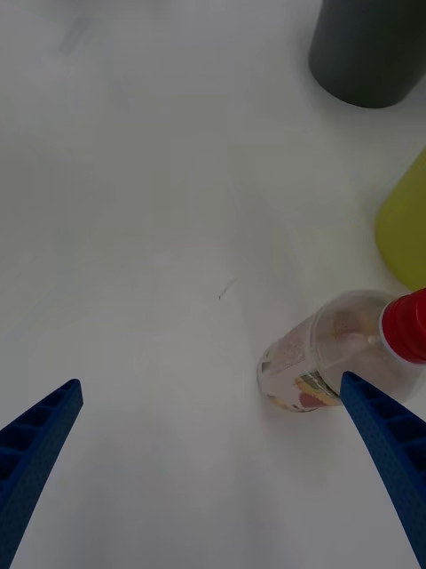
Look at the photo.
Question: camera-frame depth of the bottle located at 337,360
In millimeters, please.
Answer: 182 millimetres

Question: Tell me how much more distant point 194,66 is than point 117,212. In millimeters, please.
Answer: 103 millimetres

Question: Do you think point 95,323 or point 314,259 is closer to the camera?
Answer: Point 95,323

